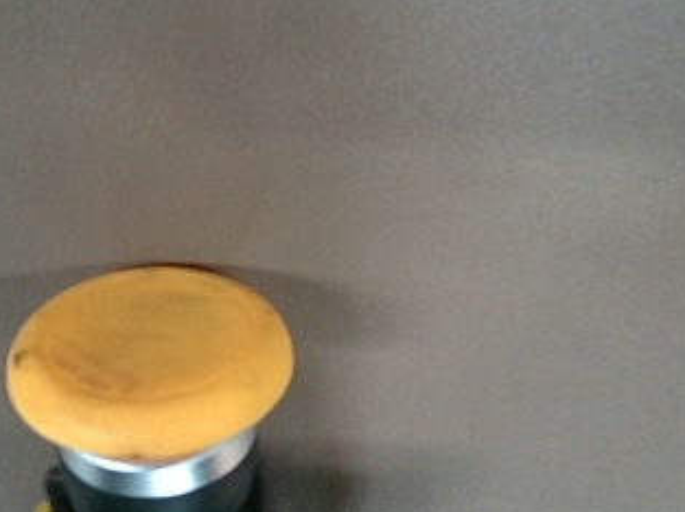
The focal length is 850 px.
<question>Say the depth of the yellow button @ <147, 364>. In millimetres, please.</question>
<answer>About 112 millimetres from the camera.</answer>
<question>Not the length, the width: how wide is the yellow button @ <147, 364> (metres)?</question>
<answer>I'd say 0.038 metres.</answer>
